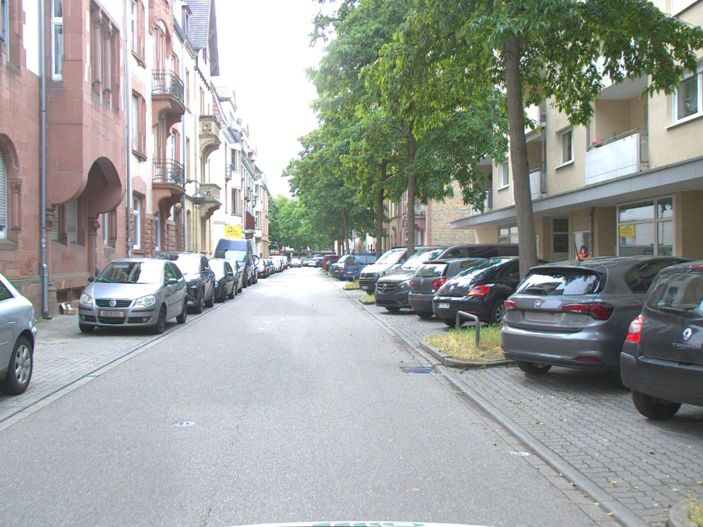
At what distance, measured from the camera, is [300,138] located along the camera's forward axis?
6260cm

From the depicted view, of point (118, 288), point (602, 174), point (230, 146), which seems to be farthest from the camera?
point (230, 146)

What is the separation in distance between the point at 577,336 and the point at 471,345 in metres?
3.11

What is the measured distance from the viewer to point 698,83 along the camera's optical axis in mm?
18378

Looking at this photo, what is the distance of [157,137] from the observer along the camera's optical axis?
3014 centimetres

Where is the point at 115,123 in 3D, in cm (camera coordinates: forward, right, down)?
(1969, -663, -374)

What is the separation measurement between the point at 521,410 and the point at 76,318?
1265 cm

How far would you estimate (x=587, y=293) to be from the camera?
27.0 ft

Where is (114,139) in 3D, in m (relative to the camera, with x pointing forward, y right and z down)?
(19.63, -6.62, -3.30)

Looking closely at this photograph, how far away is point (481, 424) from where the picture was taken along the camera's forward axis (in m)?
6.78

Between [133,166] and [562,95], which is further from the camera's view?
[133,166]

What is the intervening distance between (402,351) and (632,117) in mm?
16254

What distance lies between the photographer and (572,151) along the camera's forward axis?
26743mm

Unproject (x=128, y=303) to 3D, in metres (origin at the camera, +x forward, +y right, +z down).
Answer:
(13.71, -4.35, 0.75)

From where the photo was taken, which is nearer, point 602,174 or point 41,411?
point 41,411

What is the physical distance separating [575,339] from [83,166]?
42.4ft

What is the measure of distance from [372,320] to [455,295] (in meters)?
3.59

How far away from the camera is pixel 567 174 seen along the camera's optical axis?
88.4 feet

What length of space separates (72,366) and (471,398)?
5476 millimetres

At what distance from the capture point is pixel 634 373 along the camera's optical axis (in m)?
6.70

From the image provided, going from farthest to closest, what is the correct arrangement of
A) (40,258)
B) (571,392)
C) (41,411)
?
(40,258) → (571,392) → (41,411)

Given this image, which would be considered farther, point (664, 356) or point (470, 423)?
point (470, 423)

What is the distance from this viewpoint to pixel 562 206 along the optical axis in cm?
2417
